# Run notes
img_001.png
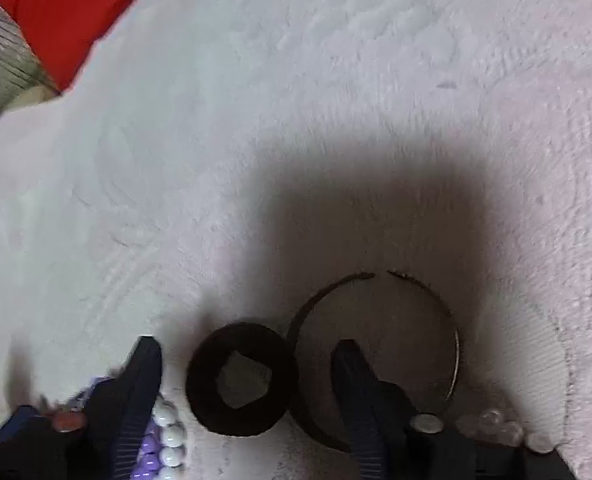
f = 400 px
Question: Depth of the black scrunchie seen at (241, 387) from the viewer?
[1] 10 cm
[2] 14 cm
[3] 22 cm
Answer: 2

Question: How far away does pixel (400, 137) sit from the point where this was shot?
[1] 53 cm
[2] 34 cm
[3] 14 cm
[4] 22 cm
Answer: 3

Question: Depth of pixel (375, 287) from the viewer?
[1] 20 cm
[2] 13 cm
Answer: 2

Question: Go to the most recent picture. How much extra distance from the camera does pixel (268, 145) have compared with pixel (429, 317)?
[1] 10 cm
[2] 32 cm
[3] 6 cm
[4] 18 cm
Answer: 3

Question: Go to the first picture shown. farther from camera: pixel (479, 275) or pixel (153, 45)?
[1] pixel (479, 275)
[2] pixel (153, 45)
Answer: 2

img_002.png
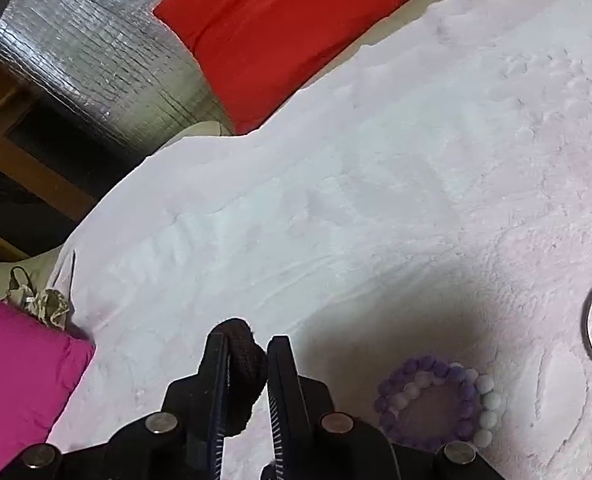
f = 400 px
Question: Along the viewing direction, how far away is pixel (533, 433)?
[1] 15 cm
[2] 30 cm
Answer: 1

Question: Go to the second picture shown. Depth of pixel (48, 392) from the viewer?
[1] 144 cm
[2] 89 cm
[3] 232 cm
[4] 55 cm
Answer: 4

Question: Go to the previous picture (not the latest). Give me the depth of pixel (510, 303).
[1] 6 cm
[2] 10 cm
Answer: 2

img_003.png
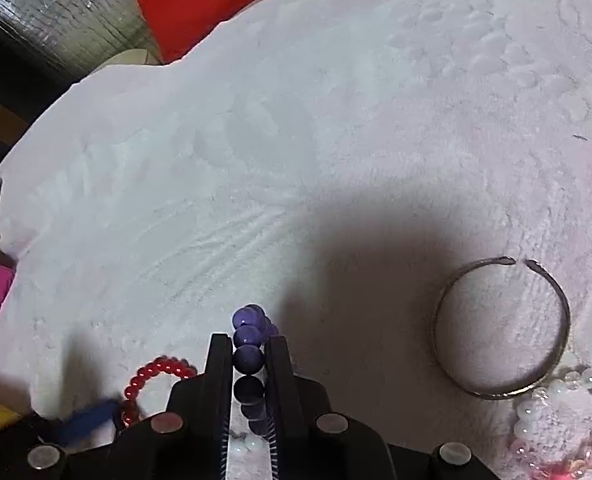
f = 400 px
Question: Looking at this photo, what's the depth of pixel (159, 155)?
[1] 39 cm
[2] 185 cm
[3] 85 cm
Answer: 1

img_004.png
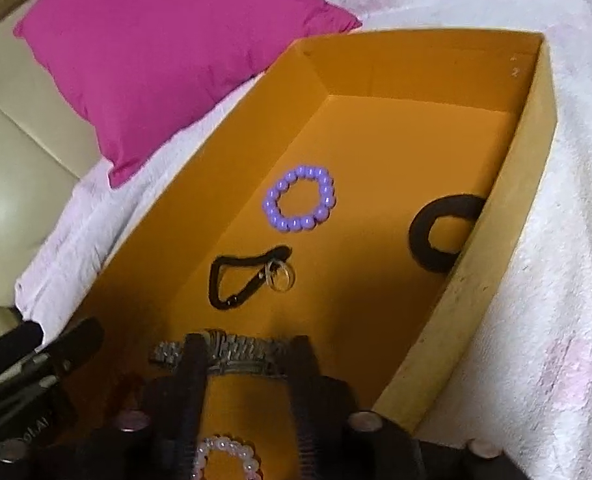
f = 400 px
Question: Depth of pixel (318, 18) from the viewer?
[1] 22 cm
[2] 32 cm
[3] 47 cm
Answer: 3

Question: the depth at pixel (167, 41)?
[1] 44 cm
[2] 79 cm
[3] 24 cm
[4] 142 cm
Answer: 1

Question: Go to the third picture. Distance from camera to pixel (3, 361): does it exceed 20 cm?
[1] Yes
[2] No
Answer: 1

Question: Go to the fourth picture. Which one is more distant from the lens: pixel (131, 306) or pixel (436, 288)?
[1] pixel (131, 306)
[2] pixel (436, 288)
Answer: 1

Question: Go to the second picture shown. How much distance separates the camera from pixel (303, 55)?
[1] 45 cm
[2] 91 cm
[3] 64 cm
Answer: 3

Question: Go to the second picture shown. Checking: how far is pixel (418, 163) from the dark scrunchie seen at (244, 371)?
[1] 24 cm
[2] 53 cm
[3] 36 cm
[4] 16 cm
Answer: 1

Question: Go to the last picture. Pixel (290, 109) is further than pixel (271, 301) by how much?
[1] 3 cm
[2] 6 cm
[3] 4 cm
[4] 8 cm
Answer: 4

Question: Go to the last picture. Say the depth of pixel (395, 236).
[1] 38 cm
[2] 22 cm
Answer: 2

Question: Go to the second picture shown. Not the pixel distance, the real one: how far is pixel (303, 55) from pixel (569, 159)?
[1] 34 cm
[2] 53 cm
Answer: 2

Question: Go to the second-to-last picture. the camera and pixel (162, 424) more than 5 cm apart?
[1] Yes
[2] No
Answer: 1

